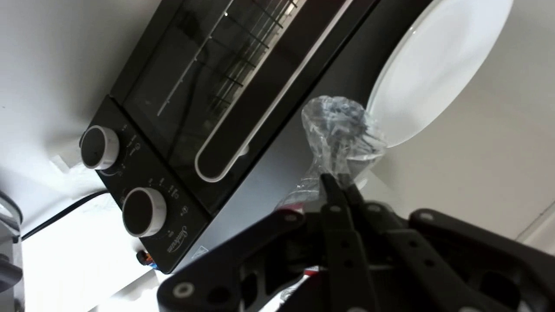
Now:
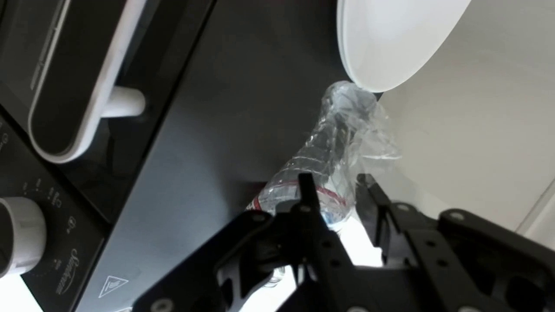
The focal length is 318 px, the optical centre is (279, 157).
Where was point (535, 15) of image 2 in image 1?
[541, 75]
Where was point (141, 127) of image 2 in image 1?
[242, 161]
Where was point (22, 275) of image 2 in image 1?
[141, 238]
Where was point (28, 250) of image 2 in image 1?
[157, 222]
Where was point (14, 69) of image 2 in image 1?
[147, 101]
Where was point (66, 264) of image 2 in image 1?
[177, 234]
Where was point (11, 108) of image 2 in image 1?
[143, 126]
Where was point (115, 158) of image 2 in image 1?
hidden
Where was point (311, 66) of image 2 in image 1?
hidden
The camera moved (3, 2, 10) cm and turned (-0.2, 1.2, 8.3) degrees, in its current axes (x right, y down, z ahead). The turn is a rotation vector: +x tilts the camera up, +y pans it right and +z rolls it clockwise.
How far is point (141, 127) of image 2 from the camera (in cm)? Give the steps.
In image 1: (242, 161)
Lens distortion: small
Without the rotation = (242, 161) rotated by (0.2, -1.2, -8.3) degrees = (236, 166)
Shift in x = 236 - 141 = 95 px
Pixels from centre = 236 - 279 = -43 px
Depth = (focal length * move right - pixels from centre * move ahead) / shift = (318 * 3 - (-43) * 10) / 95 = (954 - (-430)) / 95 = 1384 / 95 = 14.6 cm
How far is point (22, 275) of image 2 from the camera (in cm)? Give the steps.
In image 1: (141, 238)
Lens distortion: small
Without the rotation = (141, 238) rotated by (0.2, -1.2, -8.3) degrees = (146, 257)
Shift in x = 146 - 22 = 124 px
Pixels from centre = 146 - 279 = -133 px
Depth = (focal length * move right - pixels from centre * move ahead) / shift = (318 * 3 - (-133) * 10) / 124 = (954 - (-1330)) / 124 = 2284 / 124 = 18.4 cm
